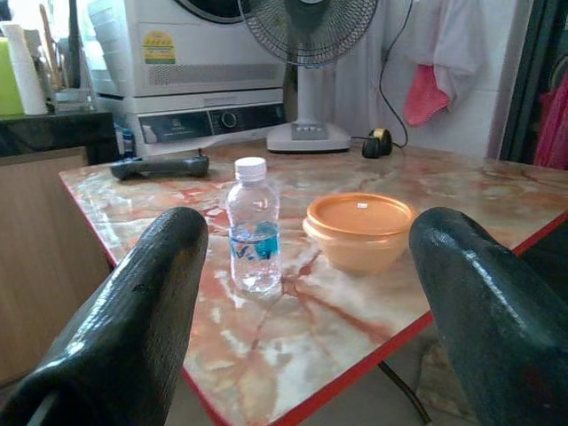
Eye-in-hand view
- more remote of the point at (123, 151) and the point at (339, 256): the point at (123, 151)
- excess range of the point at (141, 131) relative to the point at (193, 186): 384 millimetres
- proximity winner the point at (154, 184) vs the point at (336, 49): the point at (154, 184)
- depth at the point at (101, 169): 860 millimetres
